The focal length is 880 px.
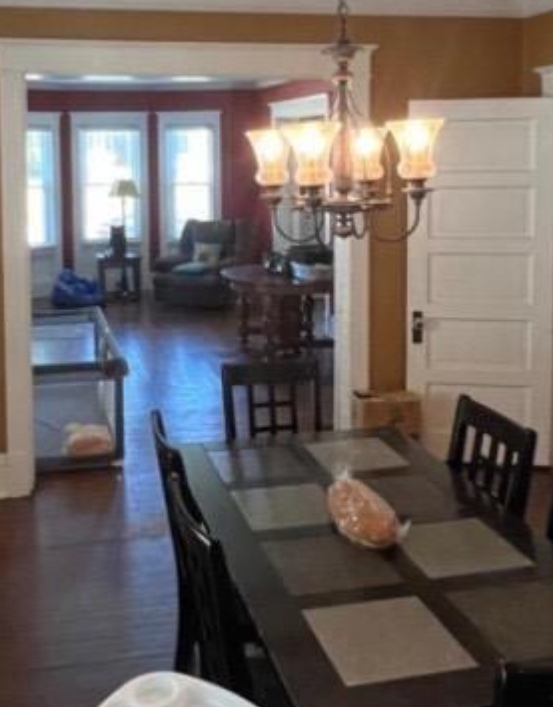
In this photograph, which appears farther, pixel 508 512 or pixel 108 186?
pixel 108 186

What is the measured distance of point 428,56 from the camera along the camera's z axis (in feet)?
16.8

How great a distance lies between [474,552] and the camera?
2571mm

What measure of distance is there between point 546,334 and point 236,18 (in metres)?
2.50

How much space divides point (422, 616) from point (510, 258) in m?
3.24

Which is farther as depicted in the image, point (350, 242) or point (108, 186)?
point (108, 186)

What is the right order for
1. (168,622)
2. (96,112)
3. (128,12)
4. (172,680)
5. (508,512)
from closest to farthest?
(172,680), (508,512), (168,622), (128,12), (96,112)

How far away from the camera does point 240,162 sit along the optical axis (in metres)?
11.1

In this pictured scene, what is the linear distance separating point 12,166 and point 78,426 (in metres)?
1.73

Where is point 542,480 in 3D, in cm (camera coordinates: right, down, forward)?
(150, 70, 527)

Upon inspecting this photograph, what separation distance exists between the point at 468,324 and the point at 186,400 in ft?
8.04

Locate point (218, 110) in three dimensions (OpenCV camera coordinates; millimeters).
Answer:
(-739, -3103, 10981)

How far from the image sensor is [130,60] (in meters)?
4.64

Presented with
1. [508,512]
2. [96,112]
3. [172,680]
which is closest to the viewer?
[172,680]

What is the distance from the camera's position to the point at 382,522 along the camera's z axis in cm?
257

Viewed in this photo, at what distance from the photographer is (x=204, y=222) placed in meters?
10.7

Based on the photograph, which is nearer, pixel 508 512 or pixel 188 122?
pixel 508 512

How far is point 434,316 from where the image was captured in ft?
17.1

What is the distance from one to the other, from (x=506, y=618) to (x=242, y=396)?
15.5 feet

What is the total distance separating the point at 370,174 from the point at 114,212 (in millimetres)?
8854

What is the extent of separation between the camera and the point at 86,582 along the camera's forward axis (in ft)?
13.1

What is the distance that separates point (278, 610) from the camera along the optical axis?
7.43 ft

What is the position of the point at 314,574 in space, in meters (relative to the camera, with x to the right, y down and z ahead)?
(0.09, 0.57, 2.44)
